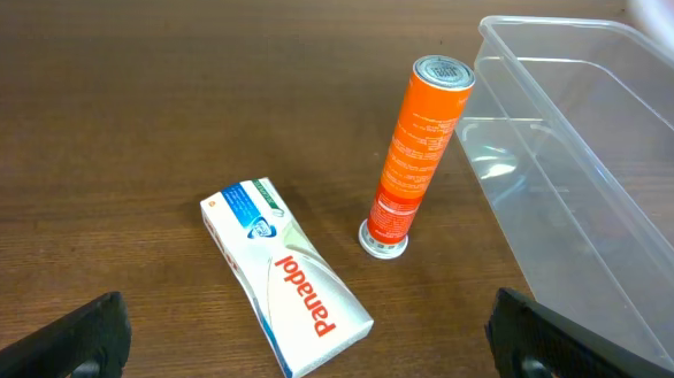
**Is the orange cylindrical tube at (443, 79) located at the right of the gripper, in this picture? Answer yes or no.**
Yes

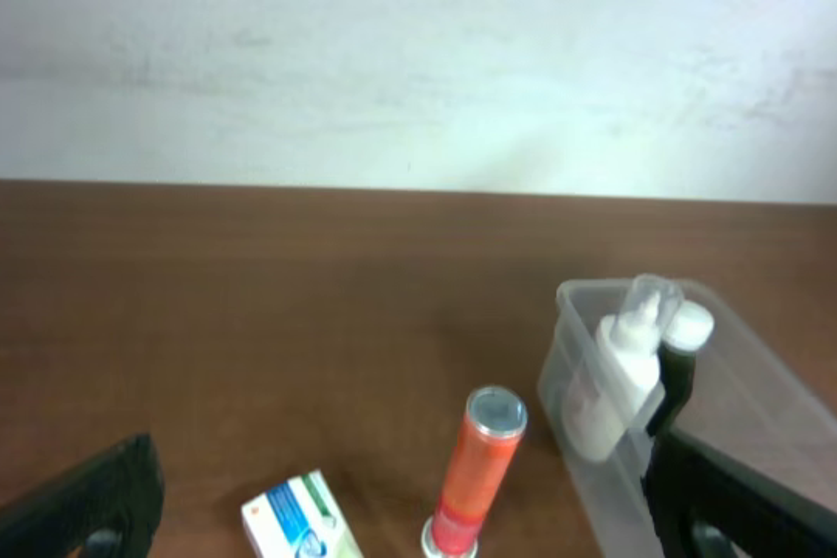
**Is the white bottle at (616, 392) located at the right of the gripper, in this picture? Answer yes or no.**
Yes

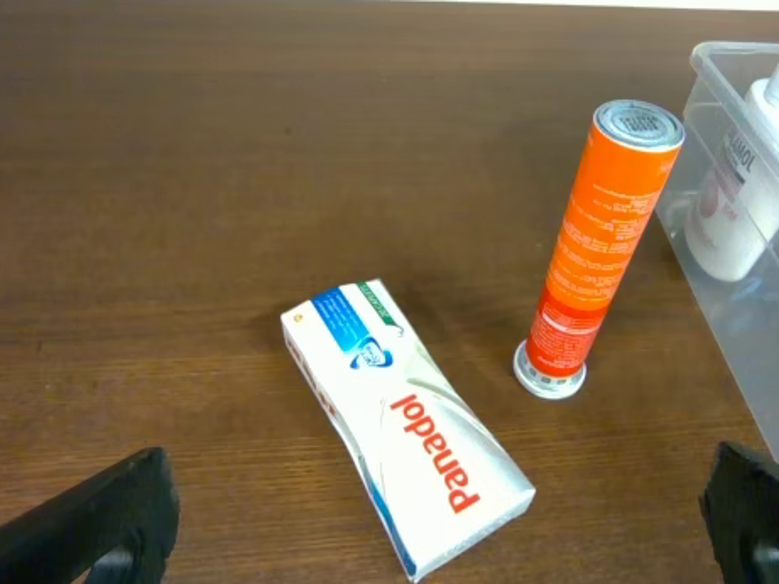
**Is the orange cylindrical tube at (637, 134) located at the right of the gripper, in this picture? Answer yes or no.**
Yes

